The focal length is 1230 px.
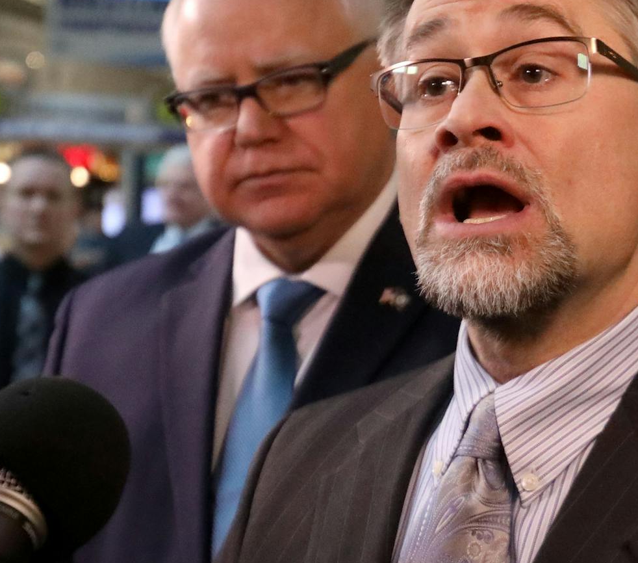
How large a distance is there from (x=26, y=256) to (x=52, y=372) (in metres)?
2.34

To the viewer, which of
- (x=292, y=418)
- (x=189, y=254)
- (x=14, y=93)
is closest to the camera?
(x=292, y=418)

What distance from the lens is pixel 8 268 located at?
452 cm

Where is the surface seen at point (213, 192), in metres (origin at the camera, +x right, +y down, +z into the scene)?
(-0.18, -0.15, 2.11)

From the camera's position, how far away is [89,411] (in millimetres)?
1293

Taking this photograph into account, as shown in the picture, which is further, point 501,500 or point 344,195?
point 344,195

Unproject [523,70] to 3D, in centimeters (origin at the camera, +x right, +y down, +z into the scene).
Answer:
(24, -25, 147)

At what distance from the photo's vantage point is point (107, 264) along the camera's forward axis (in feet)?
21.0

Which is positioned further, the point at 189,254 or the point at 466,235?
the point at 189,254

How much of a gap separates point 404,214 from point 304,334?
53 cm

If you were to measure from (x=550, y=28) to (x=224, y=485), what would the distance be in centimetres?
92

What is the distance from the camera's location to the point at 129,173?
11.8 meters

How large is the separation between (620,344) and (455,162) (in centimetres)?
30

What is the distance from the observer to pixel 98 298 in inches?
91.3

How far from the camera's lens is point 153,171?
13.3m

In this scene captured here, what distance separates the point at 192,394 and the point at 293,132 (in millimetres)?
469

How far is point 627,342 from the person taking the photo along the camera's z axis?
1485mm

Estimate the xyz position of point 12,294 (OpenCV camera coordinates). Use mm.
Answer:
(-1110, 46, 4487)

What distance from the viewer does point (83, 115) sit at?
1161 centimetres

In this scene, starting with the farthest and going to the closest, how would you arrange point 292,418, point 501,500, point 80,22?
point 80,22 > point 292,418 > point 501,500

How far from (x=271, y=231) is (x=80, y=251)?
20.8 ft

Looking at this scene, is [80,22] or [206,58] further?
[80,22]

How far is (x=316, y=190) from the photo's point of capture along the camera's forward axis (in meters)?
2.06
